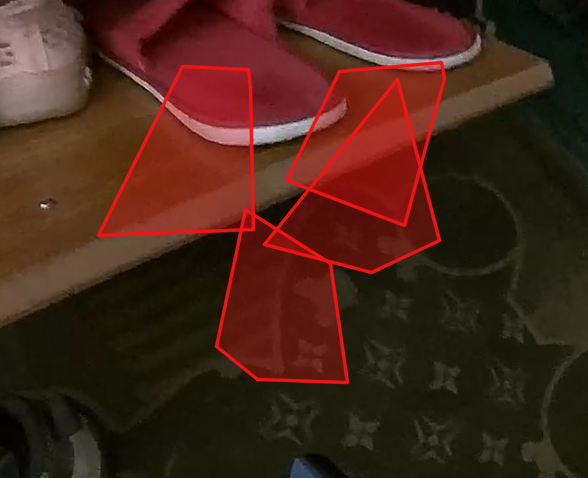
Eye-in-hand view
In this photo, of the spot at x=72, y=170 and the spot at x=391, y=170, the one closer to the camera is the spot at x=72, y=170.
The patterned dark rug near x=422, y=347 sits 56.7 centimeters from the camera.
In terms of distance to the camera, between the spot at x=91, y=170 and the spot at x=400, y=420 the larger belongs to the spot at x=400, y=420.
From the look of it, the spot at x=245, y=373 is 51.5 centimeters from the camera.
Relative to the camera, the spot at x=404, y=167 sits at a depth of 66.9 centimeters.
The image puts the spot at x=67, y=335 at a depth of 49.5 centimeters.
